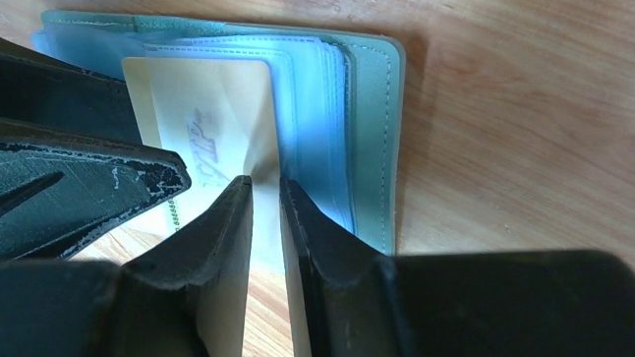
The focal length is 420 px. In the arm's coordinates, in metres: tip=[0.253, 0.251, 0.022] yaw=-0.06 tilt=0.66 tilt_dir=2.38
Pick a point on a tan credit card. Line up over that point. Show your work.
Tan credit card: at (202, 98)
Where the gripper would land: (258, 183)
Gap right in the picture ≈ -0.019 m
Gap up in the picture ≈ 0.031 m
Picture right, in the arm's axes = (cos(yaw), sin(yaw)) = (cos(-0.06), sin(-0.06)) = (0.998, -0.060)
Picture up, in the arm's axes = (-sin(yaw), cos(yaw)) = (0.060, 0.998)
Move = gap right × picture right + gap up × picture up = -0.019 × (0.998, -0.060) + 0.031 × (0.060, 0.998) = (-0.017, 0.032) m
New position = tip + move = (0.253, 0.251) + (-0.017, 0.032) = (0.236, 0.283) m
Distance to move = √((-0.017)² + 0.032²) = 0.036 m
Lined up to begin with (within 0.02 m)? 0.036 ≥ 0.02, so no
